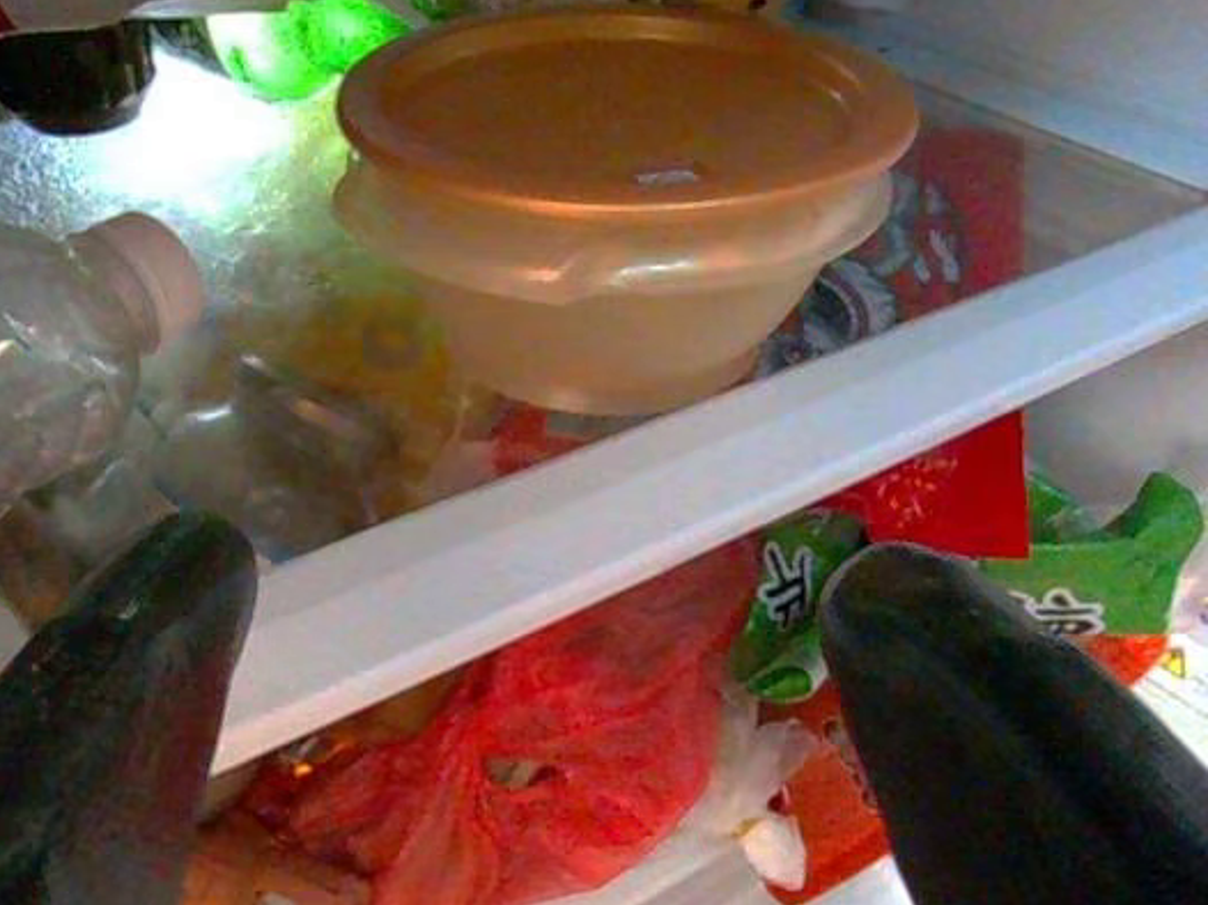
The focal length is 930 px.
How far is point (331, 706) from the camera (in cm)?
17.2
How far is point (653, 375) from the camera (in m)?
0.212
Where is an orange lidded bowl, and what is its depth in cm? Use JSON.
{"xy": [623, 180], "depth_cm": 18.0}
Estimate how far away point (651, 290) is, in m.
0.184
